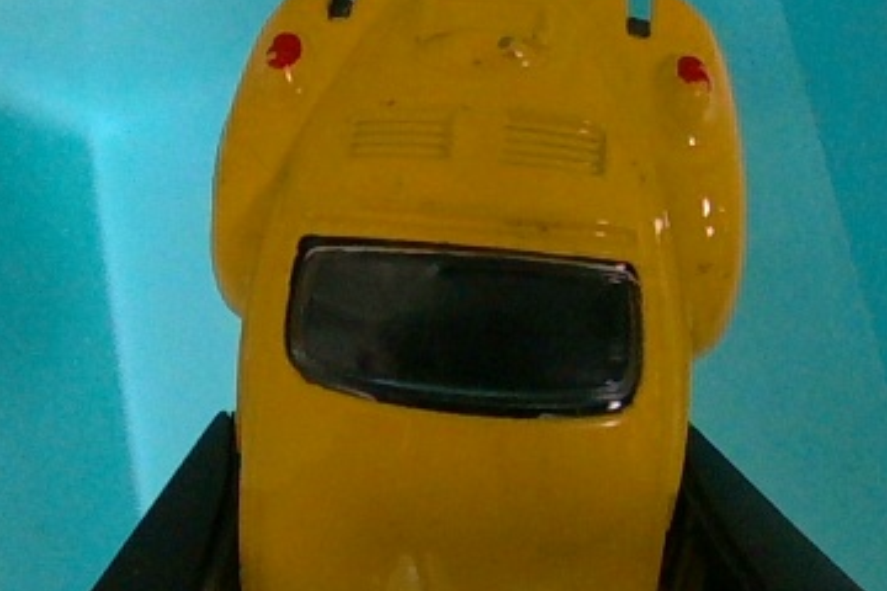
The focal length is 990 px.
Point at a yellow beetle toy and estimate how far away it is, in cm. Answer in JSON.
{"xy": [464, 547], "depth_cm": 7.4}
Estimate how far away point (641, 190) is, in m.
0.076
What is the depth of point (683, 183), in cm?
8.0
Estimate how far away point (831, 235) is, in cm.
26.2
